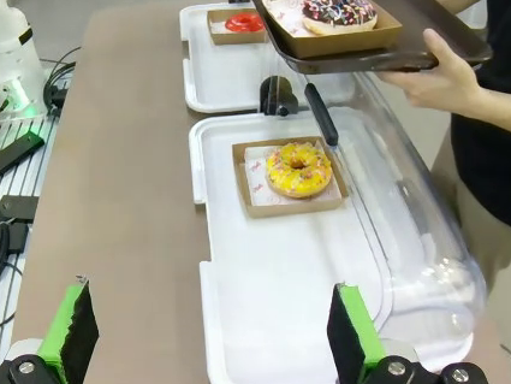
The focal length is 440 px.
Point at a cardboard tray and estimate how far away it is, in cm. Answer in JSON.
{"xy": [302, 207], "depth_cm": 57.7}
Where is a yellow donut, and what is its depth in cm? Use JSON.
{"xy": [299, 171], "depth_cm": 60.0}
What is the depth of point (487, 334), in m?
0.417
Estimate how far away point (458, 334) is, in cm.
37.2
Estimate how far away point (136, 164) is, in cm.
68.9
